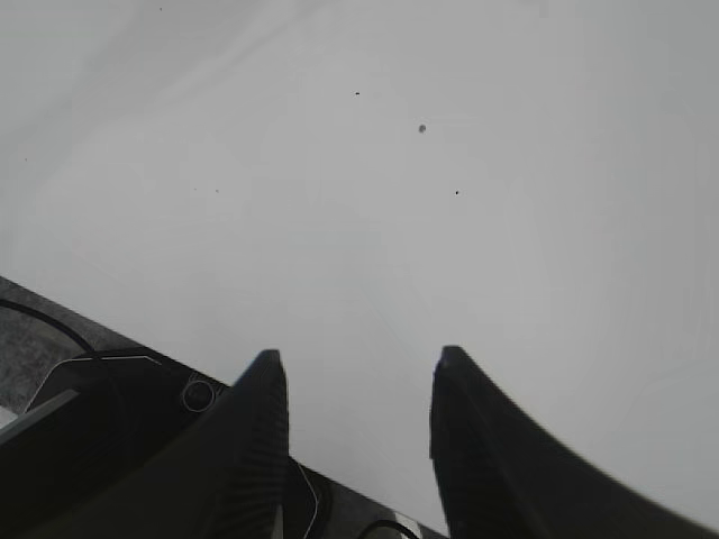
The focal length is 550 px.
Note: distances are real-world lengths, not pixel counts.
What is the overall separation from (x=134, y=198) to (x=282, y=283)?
0.131m

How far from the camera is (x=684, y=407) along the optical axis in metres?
0.380

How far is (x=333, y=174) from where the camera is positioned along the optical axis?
0.423 metres

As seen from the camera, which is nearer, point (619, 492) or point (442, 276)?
point (619, 492)

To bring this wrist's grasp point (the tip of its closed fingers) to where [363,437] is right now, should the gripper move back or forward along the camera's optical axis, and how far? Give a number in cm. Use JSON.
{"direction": "forward", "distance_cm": 25.5}

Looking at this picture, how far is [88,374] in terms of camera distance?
1.058 m

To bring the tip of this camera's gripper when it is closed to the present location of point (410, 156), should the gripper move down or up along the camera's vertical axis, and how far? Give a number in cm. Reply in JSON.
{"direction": "up", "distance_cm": 9.6}

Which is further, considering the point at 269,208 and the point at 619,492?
the point at 269,208

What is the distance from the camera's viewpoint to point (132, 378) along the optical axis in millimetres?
1051

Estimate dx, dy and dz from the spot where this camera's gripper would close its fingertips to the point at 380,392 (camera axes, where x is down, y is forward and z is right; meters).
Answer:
(0.075, 0.262, 0.014)

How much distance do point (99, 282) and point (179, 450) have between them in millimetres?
362

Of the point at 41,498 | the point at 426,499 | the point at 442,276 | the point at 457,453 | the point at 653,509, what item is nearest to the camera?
the point at 653,509

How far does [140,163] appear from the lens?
42.5 centimetres

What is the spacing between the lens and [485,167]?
0.424 meters

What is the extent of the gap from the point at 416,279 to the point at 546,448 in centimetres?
32.3

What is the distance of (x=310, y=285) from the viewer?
15.81 inches

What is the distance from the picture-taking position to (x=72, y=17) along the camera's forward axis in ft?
1.494

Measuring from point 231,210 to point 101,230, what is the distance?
9.7 cm

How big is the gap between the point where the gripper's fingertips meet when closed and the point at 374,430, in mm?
275

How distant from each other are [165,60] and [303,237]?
0.612 ft

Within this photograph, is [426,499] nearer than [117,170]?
Yes

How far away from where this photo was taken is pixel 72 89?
440mm

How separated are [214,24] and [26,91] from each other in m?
0.157

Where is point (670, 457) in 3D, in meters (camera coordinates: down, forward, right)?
(0.140, 0.371, 0.206)

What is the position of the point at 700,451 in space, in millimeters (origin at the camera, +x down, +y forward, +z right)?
(137, 372, 227)

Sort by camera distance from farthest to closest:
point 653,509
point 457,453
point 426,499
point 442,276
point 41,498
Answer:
point 41,498, point 442,276, point 426,499, point 457,453, point 653,509

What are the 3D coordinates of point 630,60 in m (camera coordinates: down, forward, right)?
(-0.151, 0.446, 0.216)
